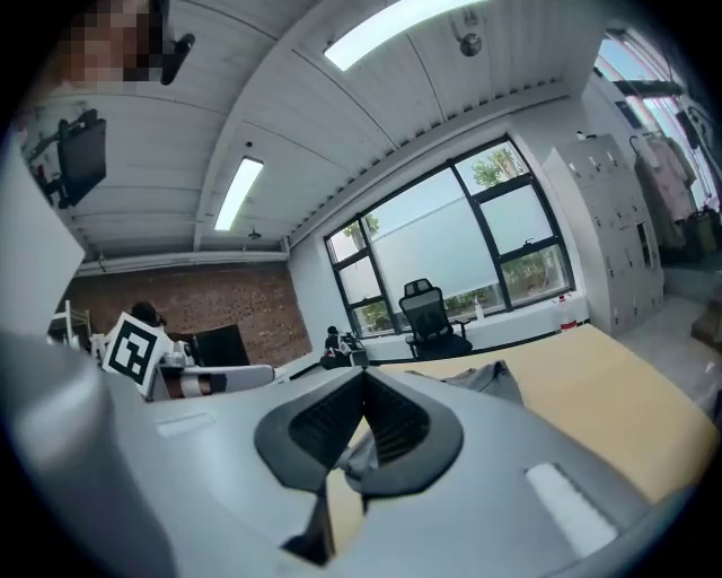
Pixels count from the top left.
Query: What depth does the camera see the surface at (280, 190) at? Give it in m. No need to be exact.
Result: 2.0
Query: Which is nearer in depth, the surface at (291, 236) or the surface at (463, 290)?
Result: surface at (463, 290)
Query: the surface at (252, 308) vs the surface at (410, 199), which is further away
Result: surface at (252, 308)
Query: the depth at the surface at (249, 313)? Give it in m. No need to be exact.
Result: 2.8
